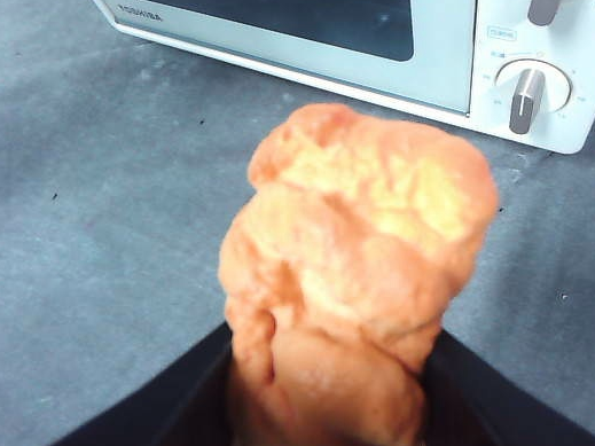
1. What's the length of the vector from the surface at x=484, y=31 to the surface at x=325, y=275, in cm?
20.0 cm
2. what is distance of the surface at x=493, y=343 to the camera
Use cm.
28.1 cm
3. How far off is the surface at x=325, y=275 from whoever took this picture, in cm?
8.9 cm
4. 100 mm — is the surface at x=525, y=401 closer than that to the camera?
Yep
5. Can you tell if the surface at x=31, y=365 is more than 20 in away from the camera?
Nope
